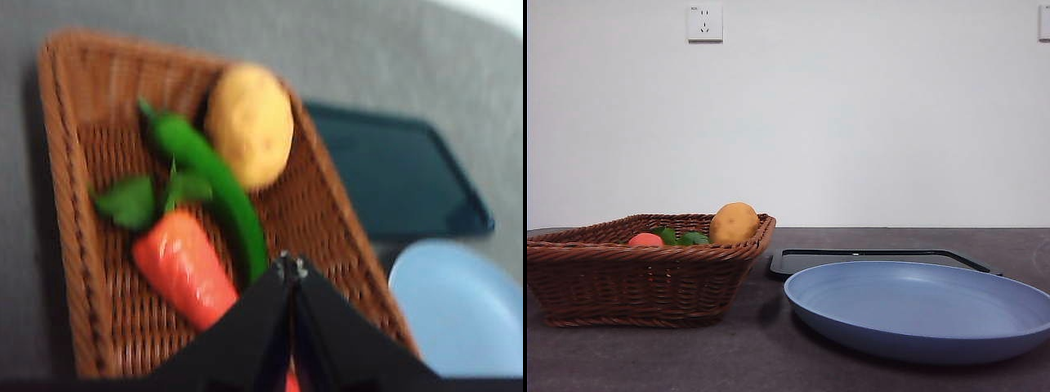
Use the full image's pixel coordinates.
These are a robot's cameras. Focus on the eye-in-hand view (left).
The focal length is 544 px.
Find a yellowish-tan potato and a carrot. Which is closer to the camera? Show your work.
Yellowish-tan potato: at (249, 124), depth: about 37.4 cm
Carrot: at (183, 266), depth: about 30.4 cm
Compare the depths: 30.4 < 37.4
Closer: carrot
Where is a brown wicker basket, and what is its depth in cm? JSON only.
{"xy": [66, 174], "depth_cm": 28.4}
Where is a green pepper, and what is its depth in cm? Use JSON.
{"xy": [211, 183], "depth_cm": 36.5}
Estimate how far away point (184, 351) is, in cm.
8.6
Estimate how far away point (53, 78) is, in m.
0.319
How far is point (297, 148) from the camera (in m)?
0.409
